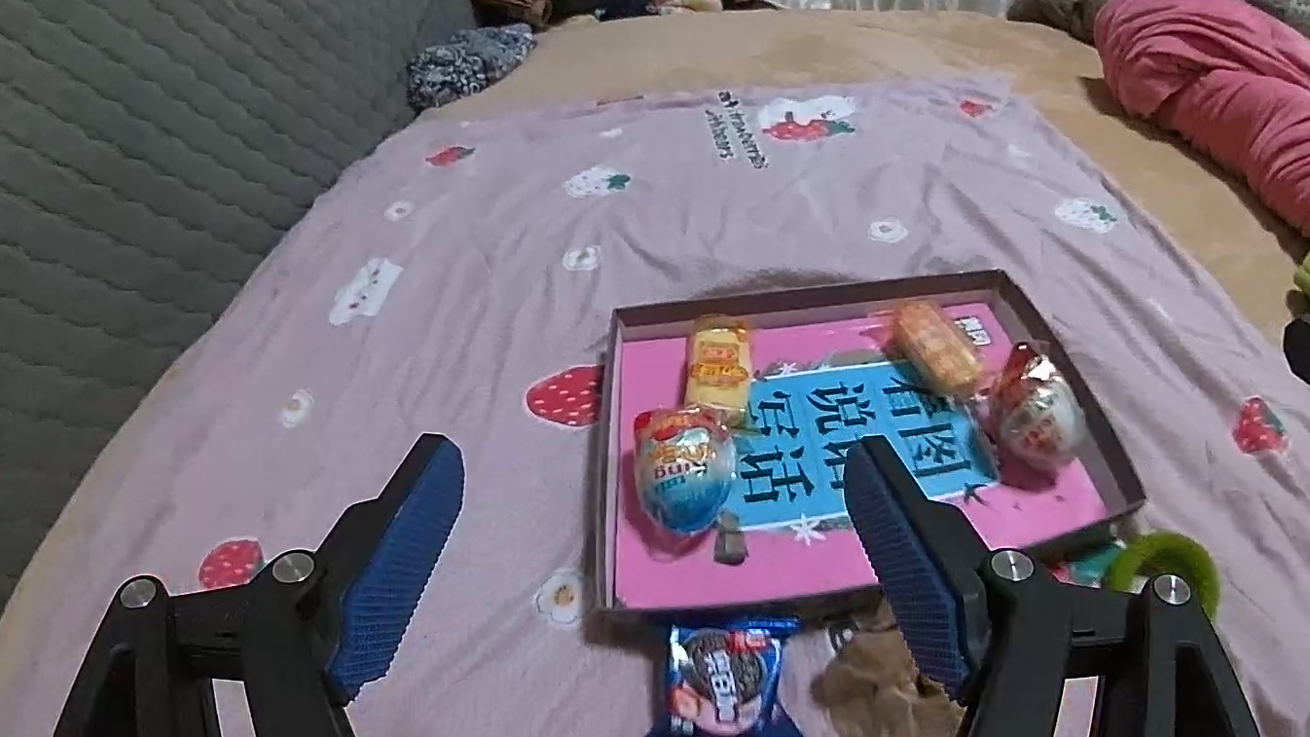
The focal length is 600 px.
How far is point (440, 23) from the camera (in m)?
1.304
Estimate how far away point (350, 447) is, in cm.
36.5
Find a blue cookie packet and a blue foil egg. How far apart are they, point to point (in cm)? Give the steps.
Blue cookie packet: pixel (728, 692), depth ≈ 21.8 cm
Blue foil egg: pixel (684, 473), depth ≈ 29.3 cm
Difference across the image ≈ 8.5 cm
Depth difference = 29.3 - 21.8 = 7.5 cm
Distance = sqrt(difference across the image^2 + depth difference^2) = sqrt(8.5^2 + 7.5^2) = 11.3 cm
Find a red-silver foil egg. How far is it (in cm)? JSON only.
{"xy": [1035, 410], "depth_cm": 28.7}
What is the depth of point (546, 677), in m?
0.243
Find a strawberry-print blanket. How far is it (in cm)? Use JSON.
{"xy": [475, 239], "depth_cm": 57.4}
